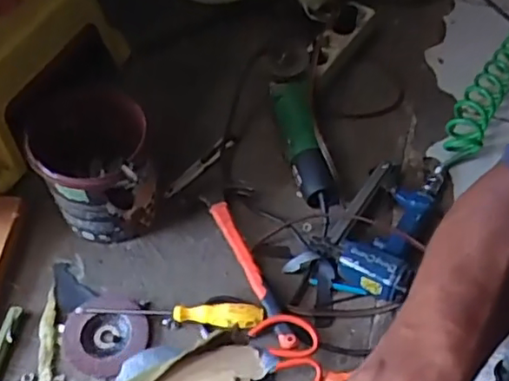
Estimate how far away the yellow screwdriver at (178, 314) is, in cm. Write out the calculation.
Opposite edges: (75, 313), (263, 313)
Real span across the line of sight ≈ 23.3 cm
Span in pixels = 263 − 75 = 188 px
Focal length ≈ 590 px
Depth = focal length × real span ÷ span in pixels = 590 × 23.3 ÷ 188 = 73.1 cm
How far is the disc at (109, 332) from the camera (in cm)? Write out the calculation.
Opposite edges: (61, 336), (149, 336)
Real span across the line of sight ≈ 10.8 cm
Span in pixels = 149 − 61 = 88 px
Depth = focal length × real span ÷ span in pixels = 590 × 10.8 ÷ 88 = 72.4 cm
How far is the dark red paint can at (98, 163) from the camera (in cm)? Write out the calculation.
Opposite edges: (95, 83), (96, 242)
Real span across the line of sight ≈ 20.6 cm
Span in pixels = √((96 − 95)² + (242 − 83)²) = 159 px
Depth = focal length × real span ÷ span in pixels = 590 × 20.6 ÷ 159 = 76.4 cm
